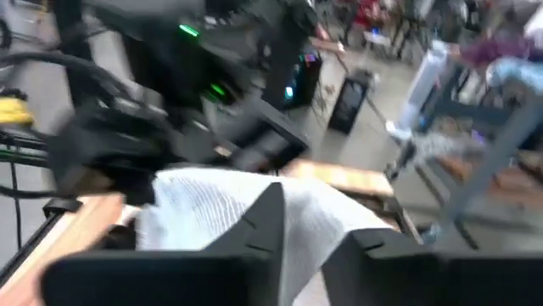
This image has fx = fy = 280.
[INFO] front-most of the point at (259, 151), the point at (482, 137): the point at (259, 151)
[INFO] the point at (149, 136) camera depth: 16.9 cm
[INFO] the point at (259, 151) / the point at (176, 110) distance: 7.8 cm
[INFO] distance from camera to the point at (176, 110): 20.7 cm
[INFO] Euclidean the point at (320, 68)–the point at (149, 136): 273.4 cm
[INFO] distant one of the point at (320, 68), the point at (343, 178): the point at (320, 68)
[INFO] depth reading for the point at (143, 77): 19.8 cm
